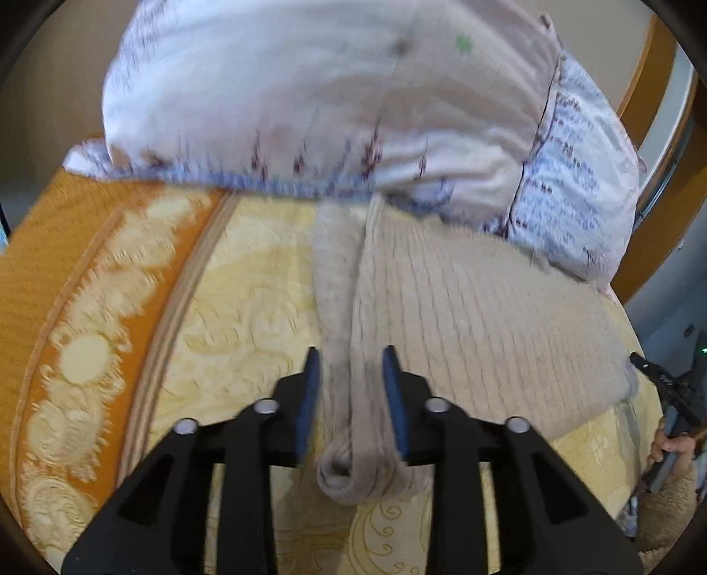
Q1. Locate a yellow bedspread with one point.
A1. (248,310)

